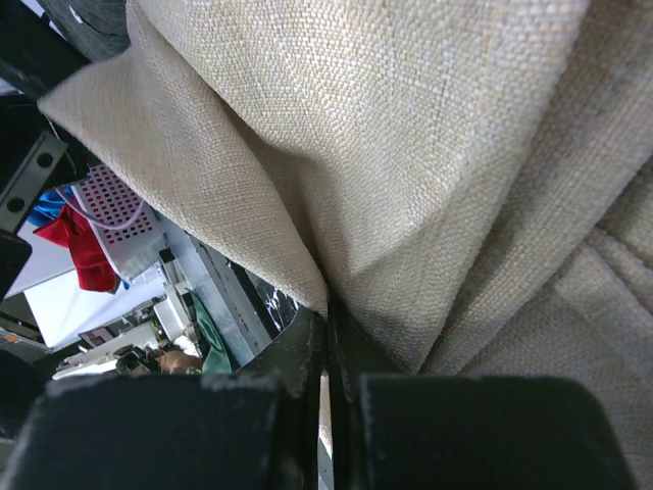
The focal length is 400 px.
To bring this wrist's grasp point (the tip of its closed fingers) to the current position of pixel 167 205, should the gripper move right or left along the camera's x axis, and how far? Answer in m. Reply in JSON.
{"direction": "left", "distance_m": 0.042}

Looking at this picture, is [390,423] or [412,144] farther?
[412,144]

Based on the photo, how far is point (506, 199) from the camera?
0.230ft

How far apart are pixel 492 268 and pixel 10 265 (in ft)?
0.559

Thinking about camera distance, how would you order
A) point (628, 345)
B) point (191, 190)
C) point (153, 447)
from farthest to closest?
1. point (191, 190)
2. point (628, 345)
3. point (153, 447)

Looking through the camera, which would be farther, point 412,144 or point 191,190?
point 191,190

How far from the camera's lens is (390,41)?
0.225 feet

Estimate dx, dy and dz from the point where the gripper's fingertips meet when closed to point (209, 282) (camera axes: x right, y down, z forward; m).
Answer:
(-0.157, 0.024, 0.375)

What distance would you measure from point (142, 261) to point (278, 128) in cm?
80.2

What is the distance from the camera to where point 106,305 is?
9.911 feet

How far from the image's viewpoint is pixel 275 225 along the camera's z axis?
120 millimetres

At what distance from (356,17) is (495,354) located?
75mm

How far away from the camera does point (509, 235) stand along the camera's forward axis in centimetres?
7.2

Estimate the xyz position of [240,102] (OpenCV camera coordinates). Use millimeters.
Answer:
(-24, -39, 106)

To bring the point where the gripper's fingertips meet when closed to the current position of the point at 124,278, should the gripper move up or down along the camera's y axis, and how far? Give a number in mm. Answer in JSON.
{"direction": "down", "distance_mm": 37}

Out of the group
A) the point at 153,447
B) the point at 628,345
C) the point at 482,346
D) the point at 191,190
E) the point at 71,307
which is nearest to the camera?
the point at 153,447

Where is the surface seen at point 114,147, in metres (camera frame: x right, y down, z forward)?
(-0.058, -0.027, 0.107)

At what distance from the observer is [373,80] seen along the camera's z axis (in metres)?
0.077

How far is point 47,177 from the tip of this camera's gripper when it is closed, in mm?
122

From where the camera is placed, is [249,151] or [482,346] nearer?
[482,346]

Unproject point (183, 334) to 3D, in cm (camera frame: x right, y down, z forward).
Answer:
(-39.2, 22.6, 105.9)

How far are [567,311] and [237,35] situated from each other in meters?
0.091

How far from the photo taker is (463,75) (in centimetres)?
6.1

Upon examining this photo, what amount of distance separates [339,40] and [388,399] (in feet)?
0.225

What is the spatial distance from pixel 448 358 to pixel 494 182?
0.049 meters

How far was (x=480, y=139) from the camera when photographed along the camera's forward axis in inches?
2.47

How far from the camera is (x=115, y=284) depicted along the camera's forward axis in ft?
2.486
